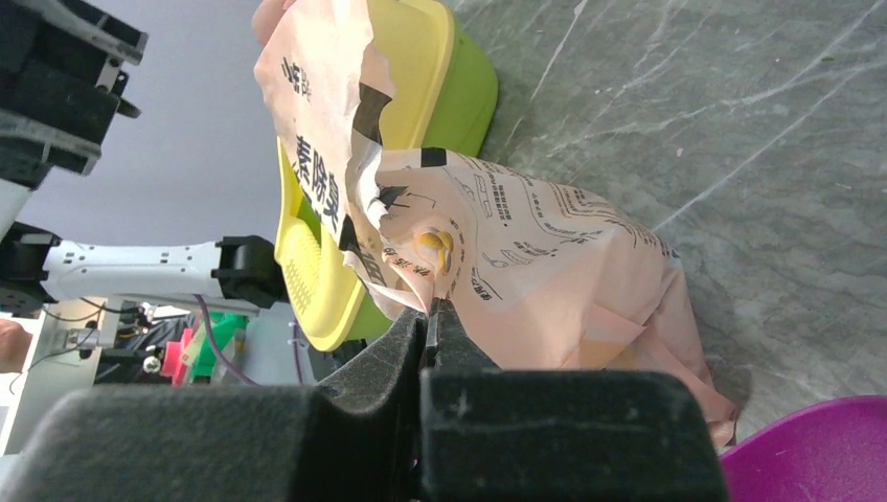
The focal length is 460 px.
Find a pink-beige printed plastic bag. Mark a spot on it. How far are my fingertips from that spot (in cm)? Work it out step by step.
Where the fingertips would meet: pixel (434, 306), depth ≈ 14.9 cm
Pink-beige printed plastic bag: pixel (562, 281), depth ≈ 17.8 cm
Forward = object depth − fingertip depth = 17.8 − 14.9 = 2.9 cm
Right of the fingertips ≈ 4.9 cm
Down from the fingertips ≈ -0.6 cm
Total distance = √(forward² + right² + down²) = √(2.9² + 4.9² + (-0.6)²) = 5.7 cm
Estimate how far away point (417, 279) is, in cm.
14.7
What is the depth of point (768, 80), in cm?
24.6
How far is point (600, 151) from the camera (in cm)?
33.0
